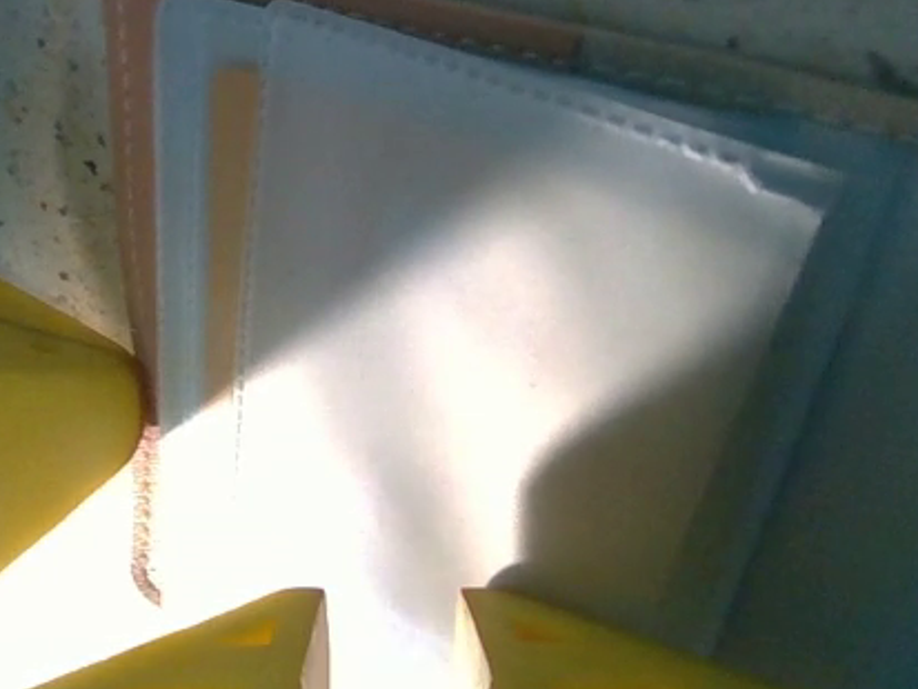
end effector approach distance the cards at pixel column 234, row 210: 2.4 cm.
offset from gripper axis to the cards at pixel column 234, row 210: 1.8 cm left, 3.9 cm up.
